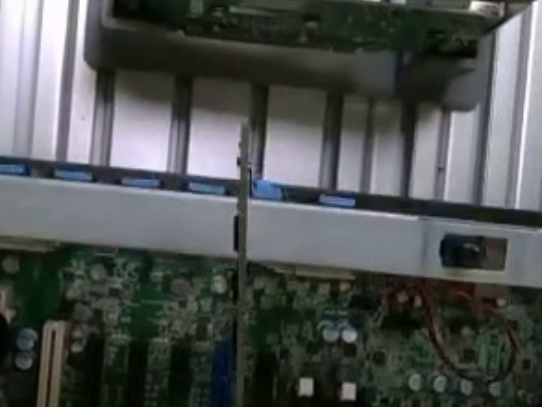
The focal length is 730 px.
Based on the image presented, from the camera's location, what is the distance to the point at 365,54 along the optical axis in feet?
1.253

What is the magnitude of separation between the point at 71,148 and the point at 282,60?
11.5 cm

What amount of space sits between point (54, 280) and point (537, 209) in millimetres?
257

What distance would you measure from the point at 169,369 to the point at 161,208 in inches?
6.65

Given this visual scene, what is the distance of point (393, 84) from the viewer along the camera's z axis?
38.9 cm

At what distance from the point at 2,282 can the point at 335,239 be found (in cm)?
19.4

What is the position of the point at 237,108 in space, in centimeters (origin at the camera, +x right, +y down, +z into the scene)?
(-1.8, -4.9, 37.9)

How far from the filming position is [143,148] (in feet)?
1.209

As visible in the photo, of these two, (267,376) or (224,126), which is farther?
(224,126)

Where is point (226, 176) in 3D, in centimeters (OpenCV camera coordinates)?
(-2.3, -1.4, 37.8)

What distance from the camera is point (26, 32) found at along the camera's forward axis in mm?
358

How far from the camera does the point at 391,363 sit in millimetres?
368

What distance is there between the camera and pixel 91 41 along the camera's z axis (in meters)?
0.361

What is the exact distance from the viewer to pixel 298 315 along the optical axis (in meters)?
0.361

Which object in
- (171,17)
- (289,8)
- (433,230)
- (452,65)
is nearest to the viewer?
(433,230)

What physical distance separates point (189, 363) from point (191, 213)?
0.552 ft

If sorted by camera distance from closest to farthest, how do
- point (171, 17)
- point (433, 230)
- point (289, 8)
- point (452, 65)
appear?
1. point (433, 230)
2. point (289, 8)
3. point (171, 17)
4. point (452, 65)

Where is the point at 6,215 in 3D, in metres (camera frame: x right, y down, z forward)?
(-0.072, 0.003, 0.191)

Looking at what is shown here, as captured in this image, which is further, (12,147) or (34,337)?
(12,147)

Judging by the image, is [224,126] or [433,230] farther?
[224,126]

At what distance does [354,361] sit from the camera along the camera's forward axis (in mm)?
365

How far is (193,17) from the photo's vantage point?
33.1cm
